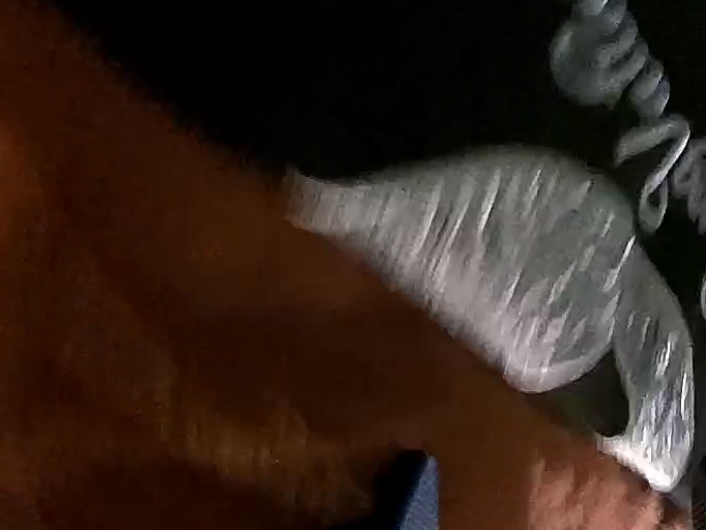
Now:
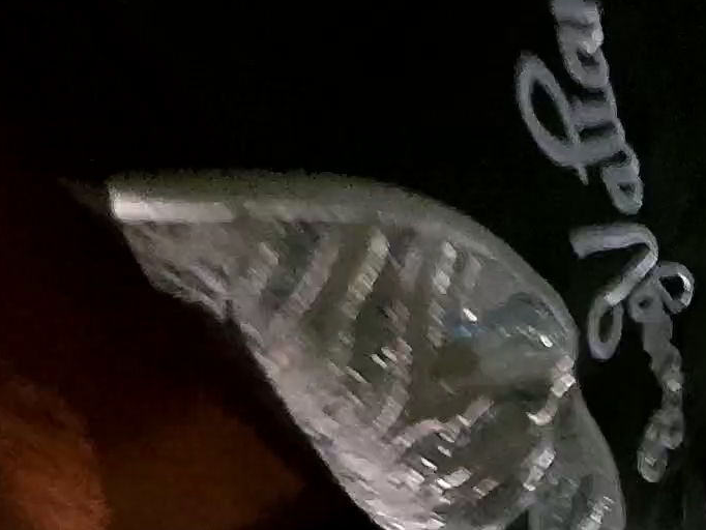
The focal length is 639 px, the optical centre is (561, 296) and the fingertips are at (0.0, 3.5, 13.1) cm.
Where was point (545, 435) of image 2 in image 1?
[619, 289]
